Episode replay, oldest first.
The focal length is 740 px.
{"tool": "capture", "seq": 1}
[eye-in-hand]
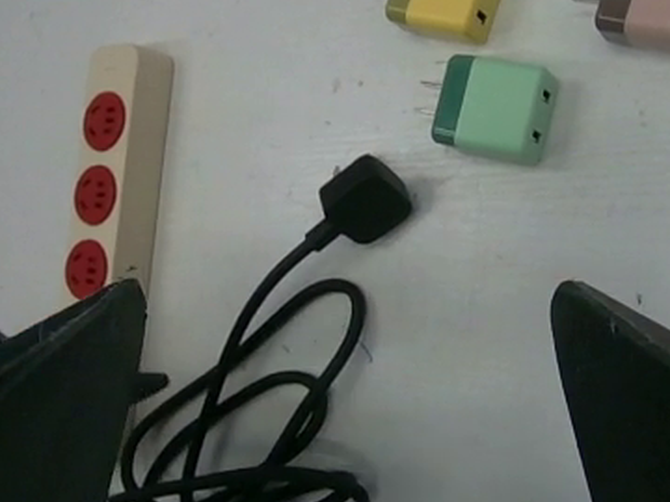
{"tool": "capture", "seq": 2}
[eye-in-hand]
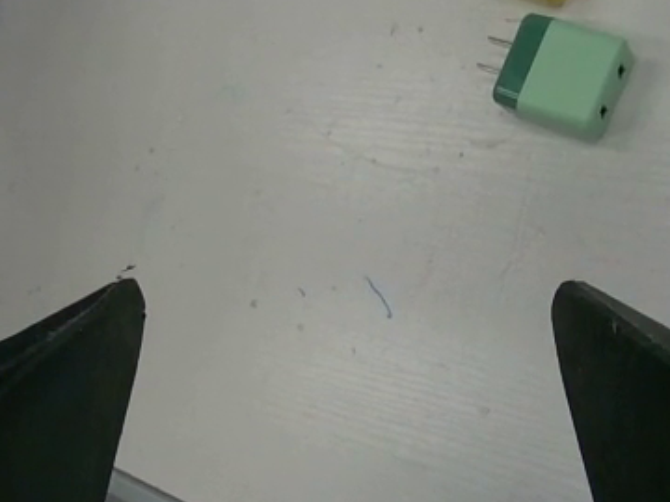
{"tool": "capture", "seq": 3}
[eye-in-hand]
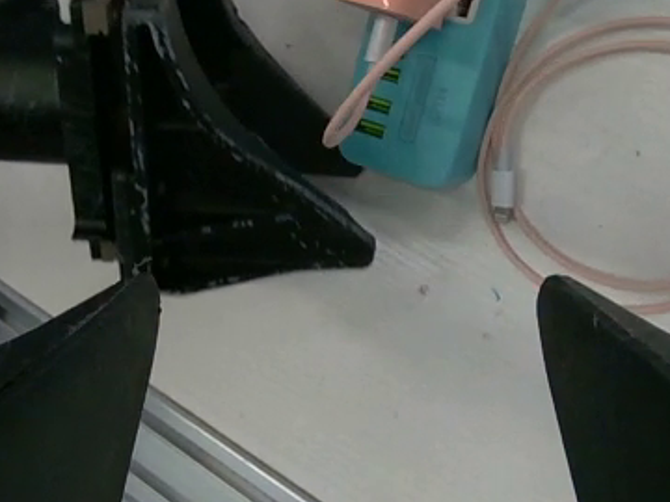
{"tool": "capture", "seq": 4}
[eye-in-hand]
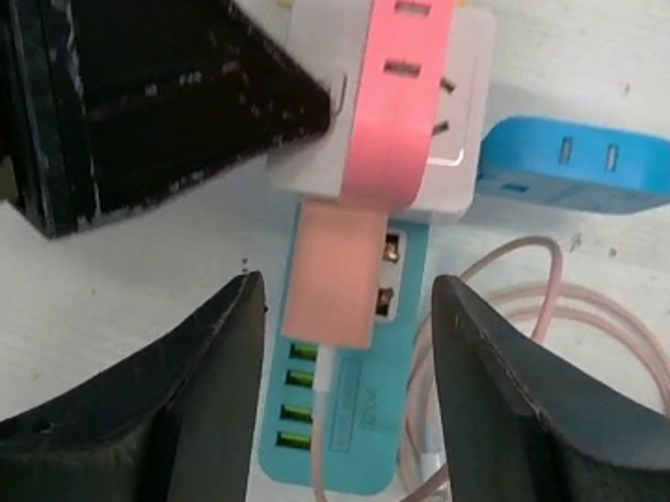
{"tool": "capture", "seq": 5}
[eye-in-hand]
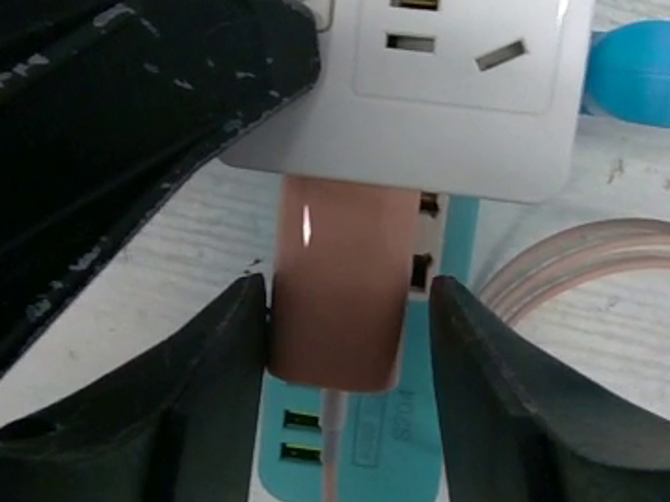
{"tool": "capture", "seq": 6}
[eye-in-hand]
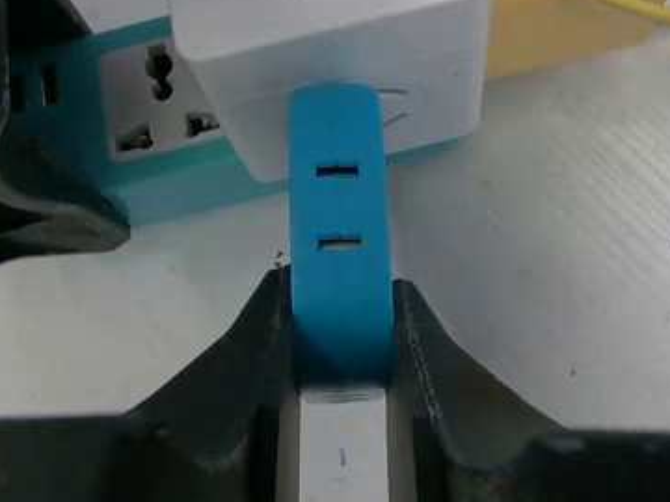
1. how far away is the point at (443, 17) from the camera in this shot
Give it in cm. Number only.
12.7
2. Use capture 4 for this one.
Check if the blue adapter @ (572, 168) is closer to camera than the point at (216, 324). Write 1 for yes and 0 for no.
0
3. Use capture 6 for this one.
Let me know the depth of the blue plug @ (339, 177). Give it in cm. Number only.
12.6
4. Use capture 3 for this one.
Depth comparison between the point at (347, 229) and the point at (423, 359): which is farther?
point at (423, 359)
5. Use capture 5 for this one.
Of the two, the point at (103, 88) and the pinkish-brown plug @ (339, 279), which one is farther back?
pinkish-brown plug @ (339, 279)
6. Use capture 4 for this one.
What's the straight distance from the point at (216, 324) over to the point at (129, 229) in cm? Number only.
19.5
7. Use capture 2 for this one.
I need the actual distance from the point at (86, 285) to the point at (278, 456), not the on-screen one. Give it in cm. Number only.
17.4
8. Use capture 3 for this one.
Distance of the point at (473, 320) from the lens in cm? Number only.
30.1
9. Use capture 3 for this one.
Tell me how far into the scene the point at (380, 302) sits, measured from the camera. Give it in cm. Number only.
31.9
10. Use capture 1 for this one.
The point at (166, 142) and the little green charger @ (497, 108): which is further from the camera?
point at (166, 142)
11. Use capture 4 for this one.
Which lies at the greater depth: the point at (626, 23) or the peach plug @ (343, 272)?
point at (626, 23)
